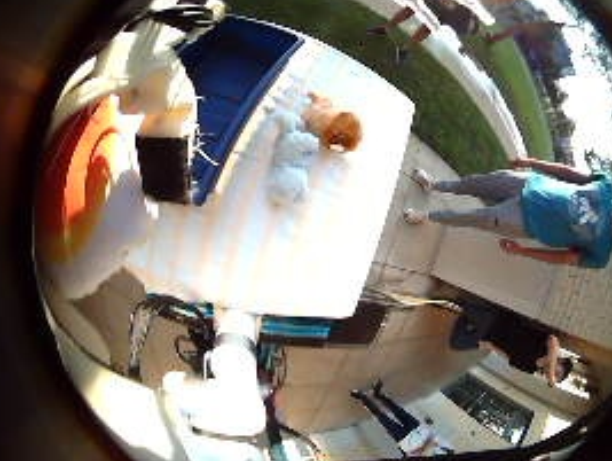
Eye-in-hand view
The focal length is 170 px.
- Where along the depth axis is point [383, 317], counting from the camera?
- About 85.7 cm.
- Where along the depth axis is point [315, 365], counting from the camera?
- About 137.7 cm.
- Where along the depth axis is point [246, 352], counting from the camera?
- About 30.1 cm.
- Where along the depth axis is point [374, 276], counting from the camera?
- About 134.1 cm.
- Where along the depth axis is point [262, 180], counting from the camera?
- About 36.4 cm.
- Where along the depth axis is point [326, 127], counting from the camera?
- About 31.8 cm.
